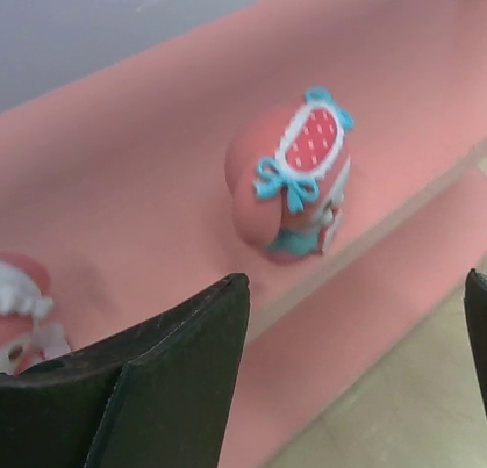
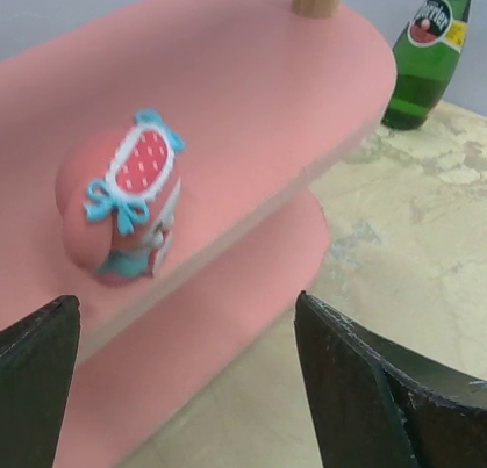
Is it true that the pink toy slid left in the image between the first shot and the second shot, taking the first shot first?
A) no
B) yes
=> B)
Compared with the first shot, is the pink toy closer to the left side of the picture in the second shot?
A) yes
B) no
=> A)
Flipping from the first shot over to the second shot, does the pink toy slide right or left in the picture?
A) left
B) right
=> A)
